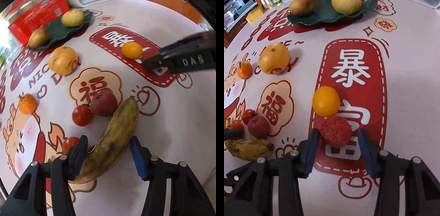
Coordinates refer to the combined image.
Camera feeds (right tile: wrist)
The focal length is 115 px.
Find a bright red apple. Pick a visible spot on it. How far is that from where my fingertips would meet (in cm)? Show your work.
Where the fingertips would meet: at (339, 132), depth ≈ 12.9 cm
Bright red apple: at (336, 131), depth ≈ 10.6 cm
Forward = object depth − fingertip depth = 10.6 − 12.9 = -2.3 cm
Right of the fingertips ≈ -0.3 cm
Down from the fingertips ≈ -0.8 cm
Straight-line distance = √(forward² + right² + down²) = √((-2.3)² + (-0.3)² + (-0.8)²) = 2.5 cm
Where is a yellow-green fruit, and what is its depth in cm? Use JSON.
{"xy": [346, 2], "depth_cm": 17.0}
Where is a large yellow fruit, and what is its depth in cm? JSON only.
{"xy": [274, 62], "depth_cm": 14.4}
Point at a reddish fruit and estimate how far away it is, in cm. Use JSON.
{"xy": [302, 5], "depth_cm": 19.4}
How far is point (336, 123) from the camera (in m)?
0.11
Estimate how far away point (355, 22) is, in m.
0.20
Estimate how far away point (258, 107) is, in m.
0.16
